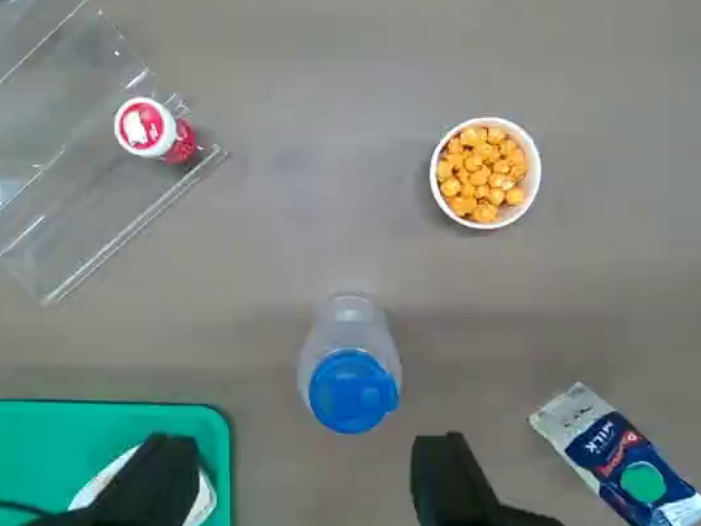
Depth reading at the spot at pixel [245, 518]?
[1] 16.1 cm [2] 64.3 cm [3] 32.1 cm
2
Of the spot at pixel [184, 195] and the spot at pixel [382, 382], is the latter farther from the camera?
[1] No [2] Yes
1
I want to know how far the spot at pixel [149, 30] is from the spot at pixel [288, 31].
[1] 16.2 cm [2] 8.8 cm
1
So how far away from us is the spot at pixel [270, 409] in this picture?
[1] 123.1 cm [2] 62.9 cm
2
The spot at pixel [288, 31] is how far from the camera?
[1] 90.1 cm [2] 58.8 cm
2
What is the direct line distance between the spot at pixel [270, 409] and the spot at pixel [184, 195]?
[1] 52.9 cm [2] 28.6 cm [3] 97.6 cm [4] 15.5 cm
2
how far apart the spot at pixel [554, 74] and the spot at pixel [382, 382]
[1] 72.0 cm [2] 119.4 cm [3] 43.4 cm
3
